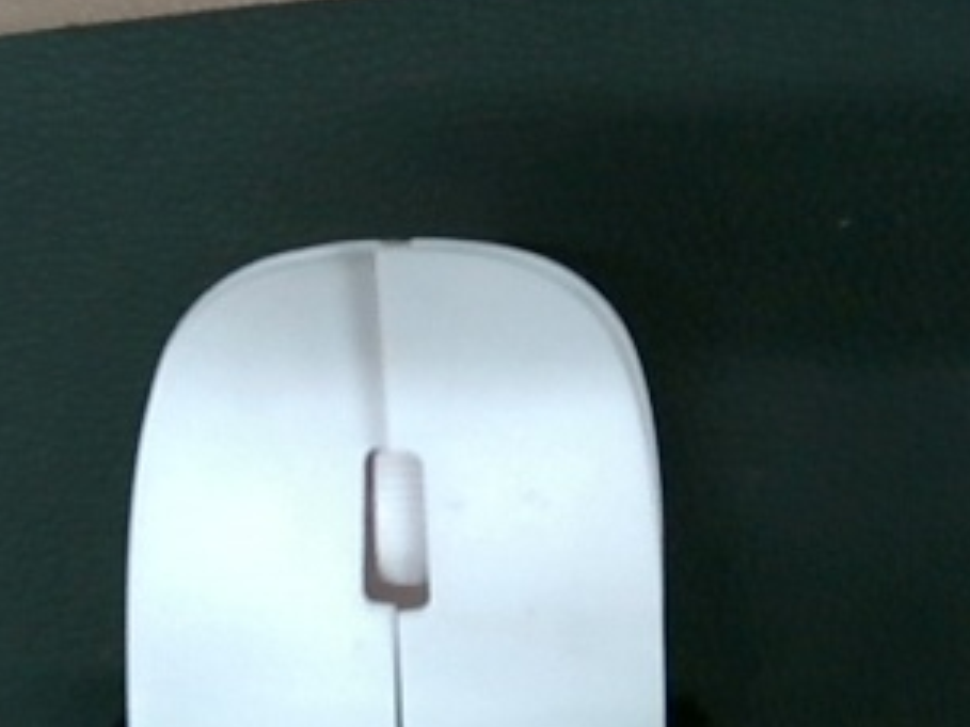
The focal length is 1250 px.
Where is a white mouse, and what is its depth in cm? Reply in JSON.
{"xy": [395, 533], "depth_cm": 13.5}
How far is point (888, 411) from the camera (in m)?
0.15
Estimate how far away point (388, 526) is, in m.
0.14
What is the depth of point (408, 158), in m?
0.15
